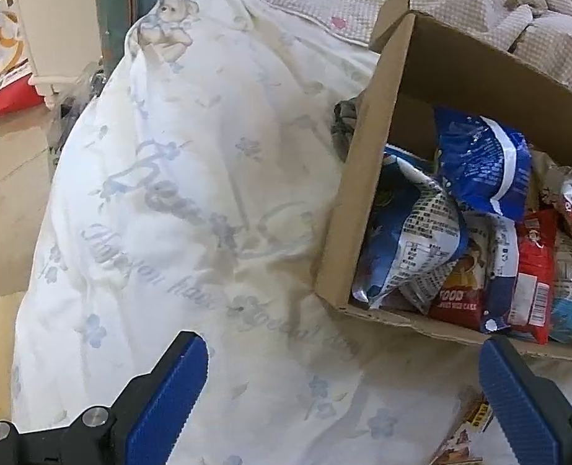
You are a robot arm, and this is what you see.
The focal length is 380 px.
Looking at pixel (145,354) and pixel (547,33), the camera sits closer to pixel (145,354).
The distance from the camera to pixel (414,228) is 20.8 cm.
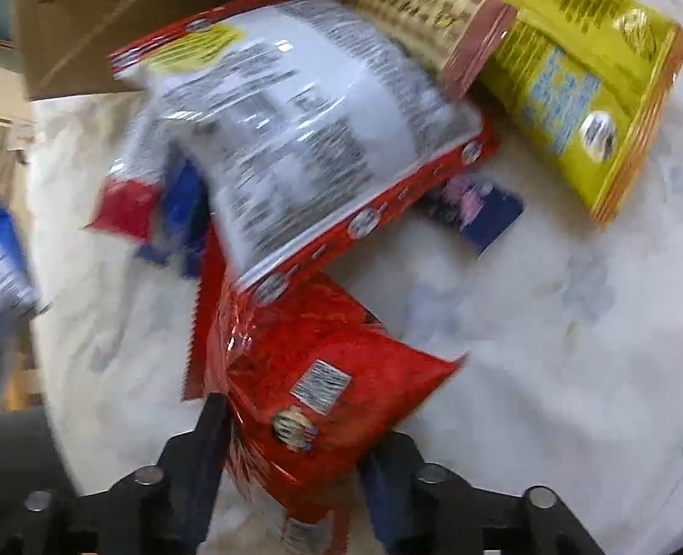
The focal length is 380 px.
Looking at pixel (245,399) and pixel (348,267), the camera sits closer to pixel (245,399).
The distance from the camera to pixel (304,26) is 11.5 cm.
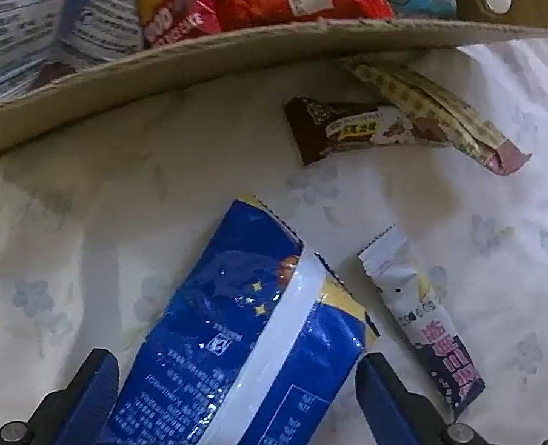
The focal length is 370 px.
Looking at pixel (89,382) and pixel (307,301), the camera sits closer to pixel (89,382).
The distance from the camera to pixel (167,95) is 15.1 cm.
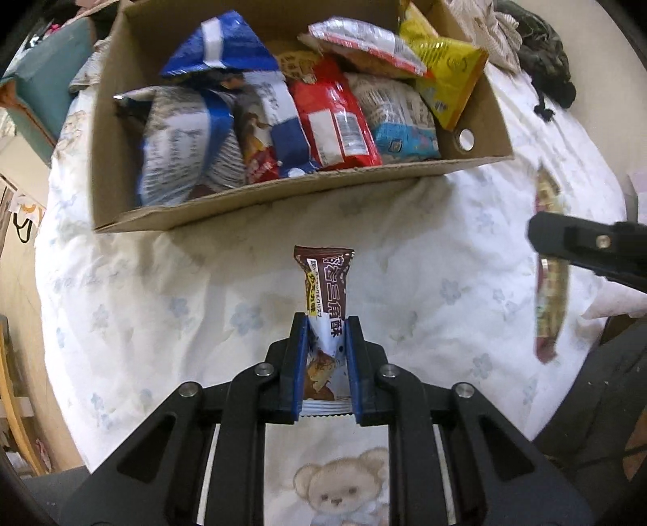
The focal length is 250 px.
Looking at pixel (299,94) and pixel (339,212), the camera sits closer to pixel (299,94).
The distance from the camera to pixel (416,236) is 19.9 cm.
